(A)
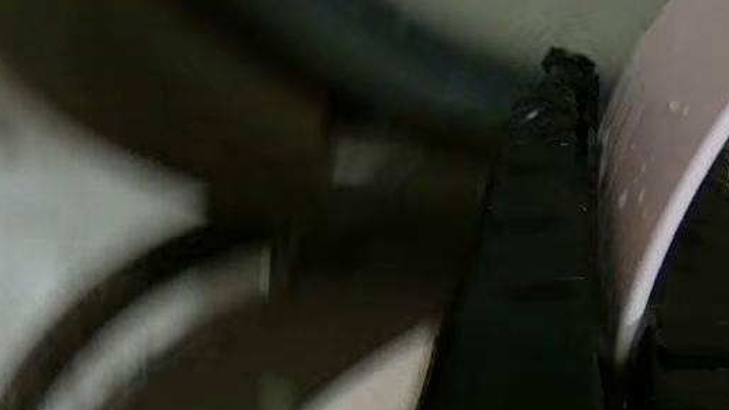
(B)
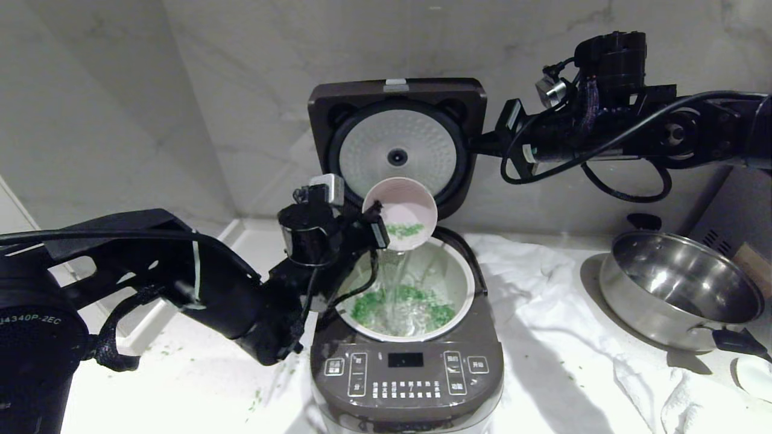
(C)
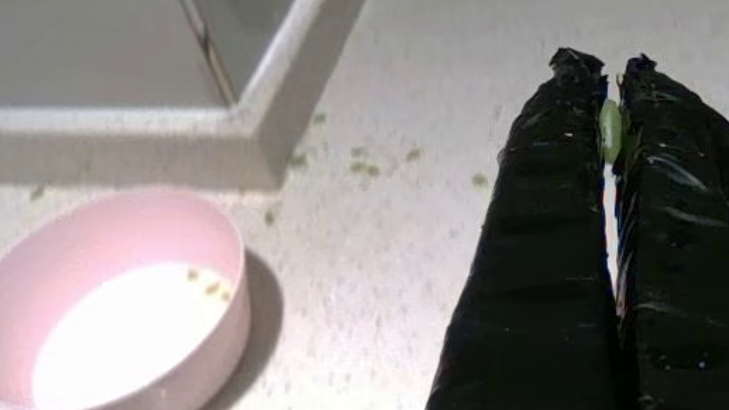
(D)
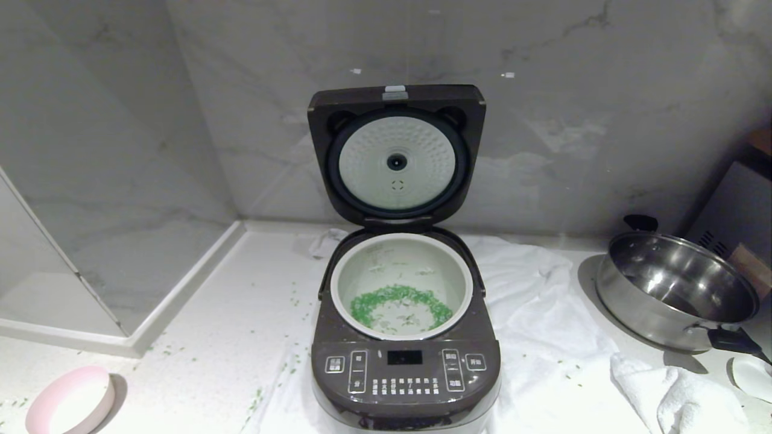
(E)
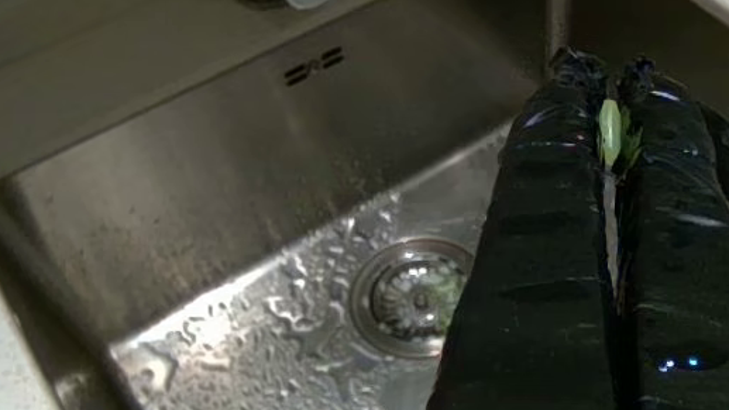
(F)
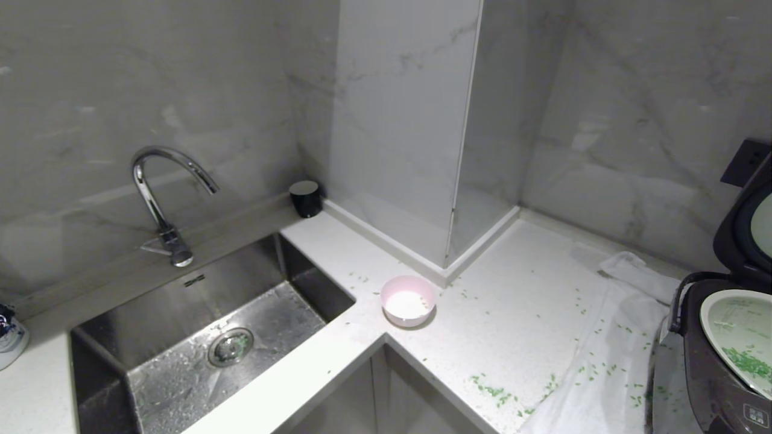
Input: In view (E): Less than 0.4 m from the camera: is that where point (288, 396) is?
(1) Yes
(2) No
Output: (2) No
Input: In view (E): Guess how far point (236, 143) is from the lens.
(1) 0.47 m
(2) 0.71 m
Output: (2) 0.71 m
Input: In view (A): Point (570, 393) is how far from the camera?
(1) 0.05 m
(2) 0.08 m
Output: (2) 0.08 m
